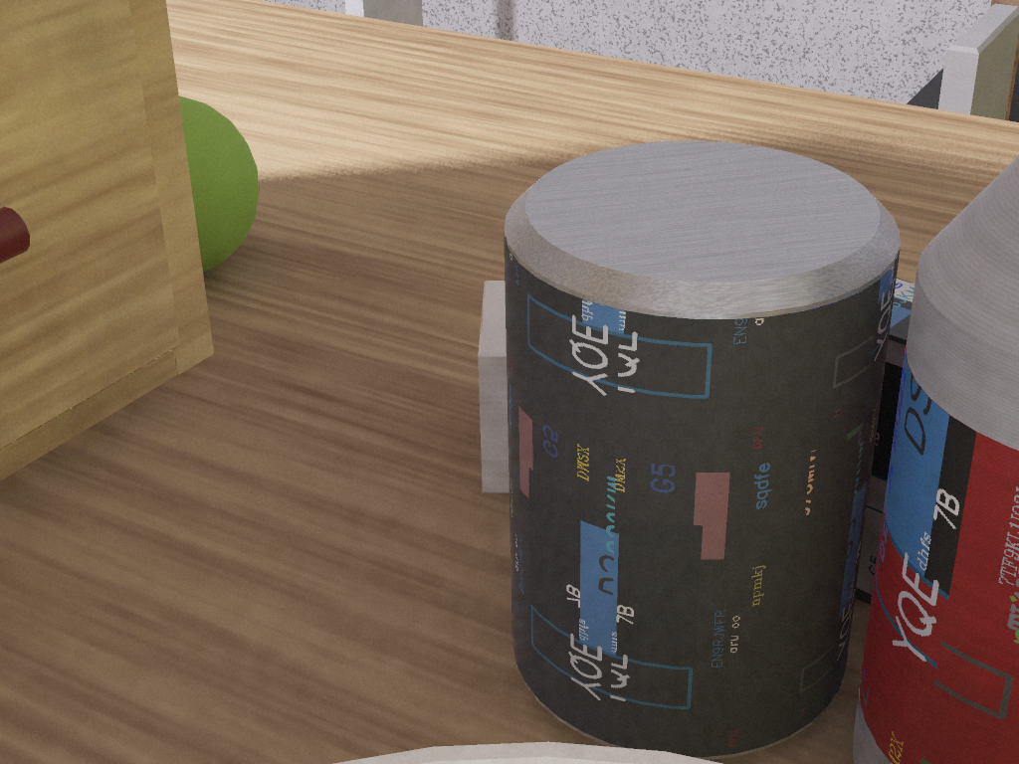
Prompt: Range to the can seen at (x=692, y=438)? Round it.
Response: The depth is 26 centimeters.

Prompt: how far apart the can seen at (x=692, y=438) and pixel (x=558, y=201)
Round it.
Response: About 5 centimeters apart.

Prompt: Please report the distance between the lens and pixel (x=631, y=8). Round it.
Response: The depth is 277 centimeters.

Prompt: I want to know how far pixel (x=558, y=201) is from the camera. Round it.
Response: 28 centimeters or so.

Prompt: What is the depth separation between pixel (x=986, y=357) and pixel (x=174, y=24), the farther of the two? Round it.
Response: Just about 53 centimeters.

